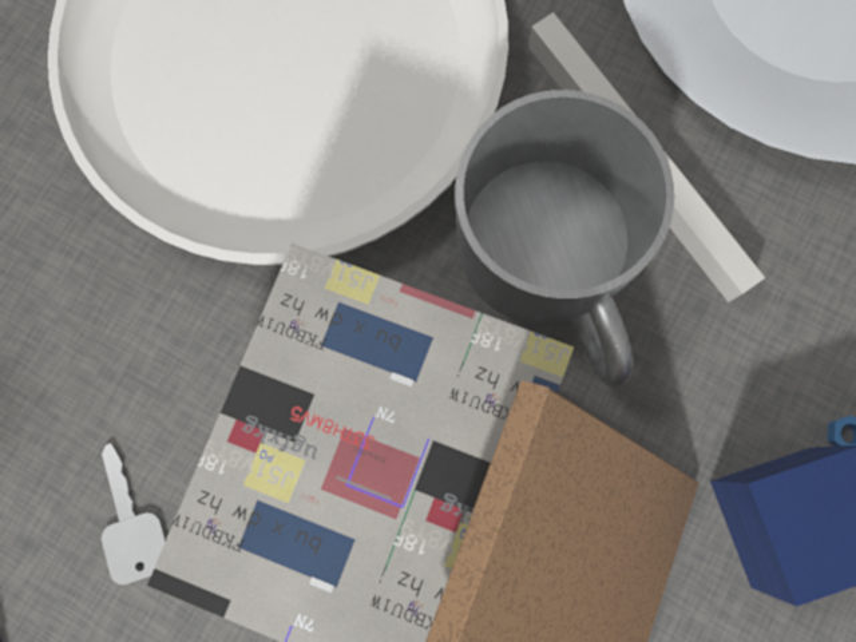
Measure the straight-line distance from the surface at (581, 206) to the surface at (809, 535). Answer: 15.6 cm.
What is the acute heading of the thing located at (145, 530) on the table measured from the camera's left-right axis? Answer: 71 degrees.
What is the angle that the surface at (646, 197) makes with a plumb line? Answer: 1 degree.
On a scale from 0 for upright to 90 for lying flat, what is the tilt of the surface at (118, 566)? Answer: 90 degrees.
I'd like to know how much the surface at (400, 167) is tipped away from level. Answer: 0 degrees.
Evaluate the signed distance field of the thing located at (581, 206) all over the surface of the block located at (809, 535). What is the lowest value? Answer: 5.4 cm.
